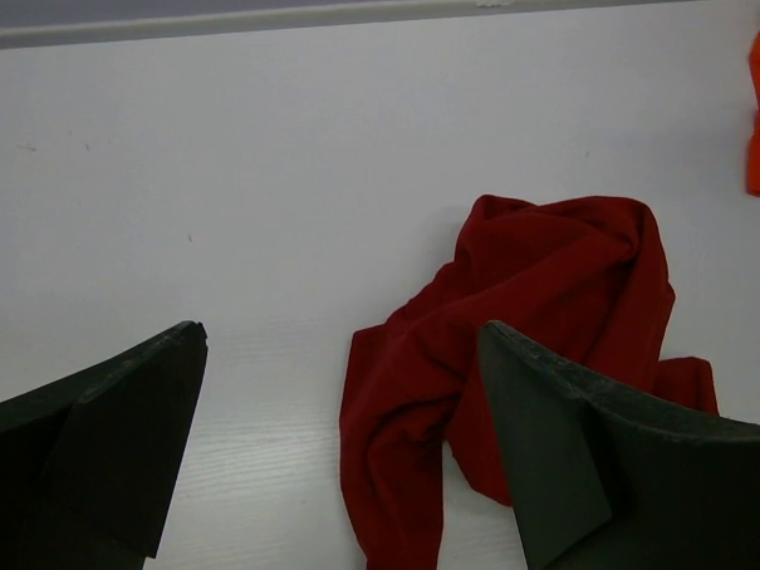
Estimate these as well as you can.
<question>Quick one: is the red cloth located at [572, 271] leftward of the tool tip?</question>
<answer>no</answer>
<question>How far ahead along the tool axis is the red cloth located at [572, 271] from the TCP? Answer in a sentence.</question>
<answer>Along where the gripper points, the separation between its tips and the red cloth located at [572, 271] is 4.0 inches.</answer>
